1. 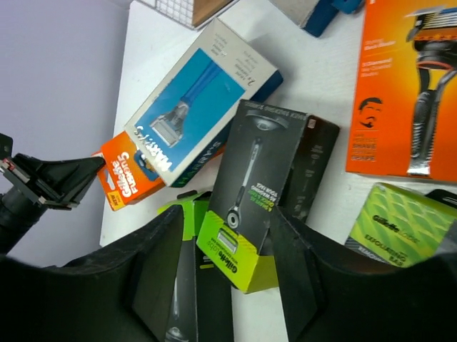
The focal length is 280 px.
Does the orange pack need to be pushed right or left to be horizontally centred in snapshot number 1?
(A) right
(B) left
(A)
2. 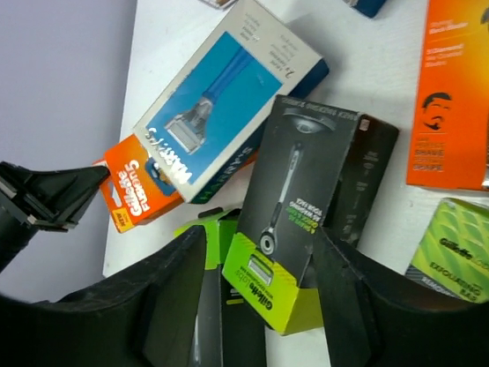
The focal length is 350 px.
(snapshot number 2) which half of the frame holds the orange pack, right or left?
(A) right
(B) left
(B)
